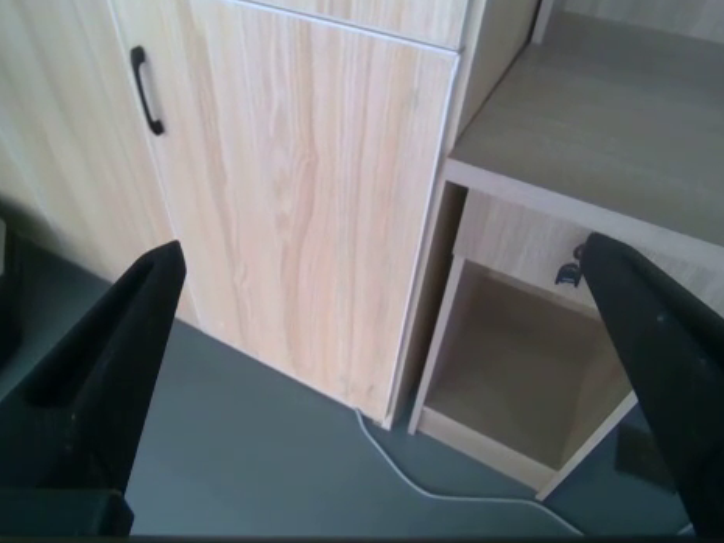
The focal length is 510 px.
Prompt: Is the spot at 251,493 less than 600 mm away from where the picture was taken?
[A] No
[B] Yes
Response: A

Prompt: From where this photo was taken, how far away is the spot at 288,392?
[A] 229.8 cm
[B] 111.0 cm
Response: B

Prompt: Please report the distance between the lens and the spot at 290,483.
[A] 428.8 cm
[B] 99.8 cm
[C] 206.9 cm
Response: B

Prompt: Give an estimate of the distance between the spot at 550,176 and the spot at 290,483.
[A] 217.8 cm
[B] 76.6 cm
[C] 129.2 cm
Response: B

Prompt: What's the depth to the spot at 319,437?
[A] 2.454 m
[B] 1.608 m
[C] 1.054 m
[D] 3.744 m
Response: C

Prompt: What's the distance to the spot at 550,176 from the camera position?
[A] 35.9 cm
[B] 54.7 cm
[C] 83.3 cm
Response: B

